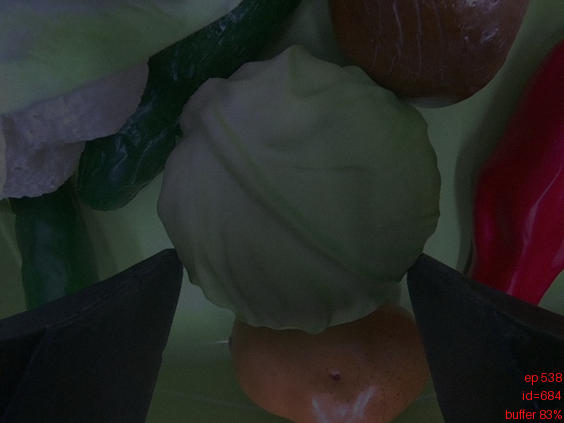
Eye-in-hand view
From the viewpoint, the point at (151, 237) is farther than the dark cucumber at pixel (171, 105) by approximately 57 mm.
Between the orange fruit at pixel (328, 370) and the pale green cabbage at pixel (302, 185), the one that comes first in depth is the pale green cabbage.
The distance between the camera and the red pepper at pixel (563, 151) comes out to 138 mm.
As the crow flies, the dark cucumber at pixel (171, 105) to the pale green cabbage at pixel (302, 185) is 66 mm.
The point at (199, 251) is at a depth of 118 mm.
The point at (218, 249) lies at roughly 116 mm from the camera.
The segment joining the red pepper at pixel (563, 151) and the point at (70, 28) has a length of 161 mm.
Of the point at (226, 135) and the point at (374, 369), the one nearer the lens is the point at (226, 135).
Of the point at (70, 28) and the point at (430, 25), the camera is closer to the point at (70, 28).
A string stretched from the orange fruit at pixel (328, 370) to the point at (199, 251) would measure 77 mm.
